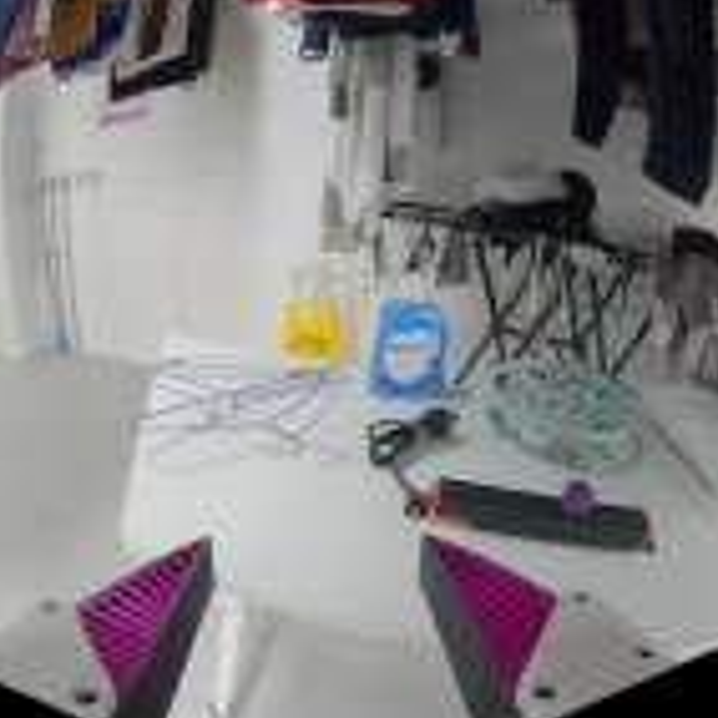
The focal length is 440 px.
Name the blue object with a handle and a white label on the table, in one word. Bottle
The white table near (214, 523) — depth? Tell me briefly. The white table near (214, 523) sits about 0.49 meters away.
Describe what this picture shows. A gripper with two magenta ribbed fingers faces a white table holding wire hangers, a detergent bottle, a yellow item, a black and orange bar with a cord, and a round pale teal item, with clothes hanging around the room.
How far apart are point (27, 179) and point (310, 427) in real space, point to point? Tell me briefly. Somewhere around 2.54 meters.
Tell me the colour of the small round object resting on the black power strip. The small round object is purple.
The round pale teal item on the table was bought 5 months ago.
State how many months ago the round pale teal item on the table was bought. It was bought 5 months ago.
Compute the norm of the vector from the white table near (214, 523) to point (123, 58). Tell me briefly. My estimate is 1.30 meters.
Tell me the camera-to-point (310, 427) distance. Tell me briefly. About 0.72 meters from the camera.
